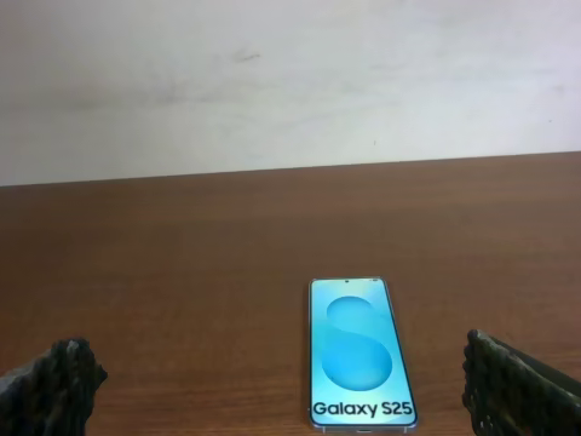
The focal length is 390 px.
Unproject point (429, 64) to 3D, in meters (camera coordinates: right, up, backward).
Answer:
(0.191, 0.211, -0.543)

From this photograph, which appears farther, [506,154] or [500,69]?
[506,154]

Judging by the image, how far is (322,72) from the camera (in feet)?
1.795

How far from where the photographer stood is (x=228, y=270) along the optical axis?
1.325ft

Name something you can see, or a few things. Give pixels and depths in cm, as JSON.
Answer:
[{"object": "pale wall", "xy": [283, 84], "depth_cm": 55.4}]

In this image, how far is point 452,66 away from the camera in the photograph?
54.4 centimetres

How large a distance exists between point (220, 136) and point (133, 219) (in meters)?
0.182

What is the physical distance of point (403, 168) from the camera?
59.6 cm

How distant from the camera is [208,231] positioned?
0.471m

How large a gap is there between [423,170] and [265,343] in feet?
1.273

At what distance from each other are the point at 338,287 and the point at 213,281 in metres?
0.123

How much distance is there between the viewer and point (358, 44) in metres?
0.529

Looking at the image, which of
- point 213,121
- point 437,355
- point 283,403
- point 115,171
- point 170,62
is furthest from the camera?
point 115,171

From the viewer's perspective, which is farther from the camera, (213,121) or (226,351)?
(213,121)

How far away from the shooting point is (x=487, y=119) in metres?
0.584

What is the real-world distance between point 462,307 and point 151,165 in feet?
1.589

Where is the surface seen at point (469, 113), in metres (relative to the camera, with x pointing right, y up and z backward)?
(0.262, 0.154, -0.579)

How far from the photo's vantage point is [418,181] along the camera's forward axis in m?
0.558
